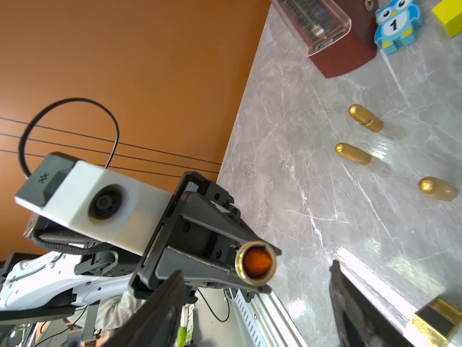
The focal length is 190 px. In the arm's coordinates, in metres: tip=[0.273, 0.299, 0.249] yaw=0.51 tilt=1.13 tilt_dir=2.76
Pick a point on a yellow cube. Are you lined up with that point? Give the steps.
Yellow cube: at (456, 13)
Spot straight below the gripper: (418, 257)
Offset right in the picture: about 0.092 m
Offset up in the picture: about 0.241 m
Picture right, in the arm's axes = (cos(yaw), sin(yaw)) = (cos(0.51), sin(0.51)) = (0.873, 0.488)
Picture up, in the arm's axes = (-sin(yaw), cos(yaw)) = (-0.488, 0.873)
Move = offset right * picture right + offset up * picture up = 0.092 * (0.873, 0.488) + 0.241 * (-0.488, 0.873) = (-0.037, 0.255) m
New position = tip + move = (0.273, 0.299) + (-0.037, 0.255) = (0.236, 0.554) m
Distance to move = sqrt((-0.037)^2 + 0.255^2) = 0.258 m
Lined up (within 0.02 m)? 0.258 >= 0.02, so no
